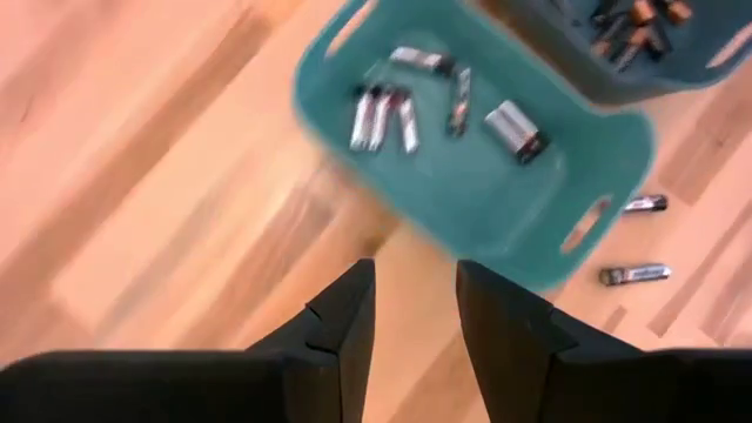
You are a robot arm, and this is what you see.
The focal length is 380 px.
Coming at the silver-and-black battery at pixel (649, 272) from the same side as the silvery battery at pixel (461, 105): is that the right or left in the camera image?
left
A guess about which side of the silver-and-black battery at pixel (649, 272) the silvery battery at pixel (461, 105) is on turned out incorrect. Which side was guessed, left or right?
right
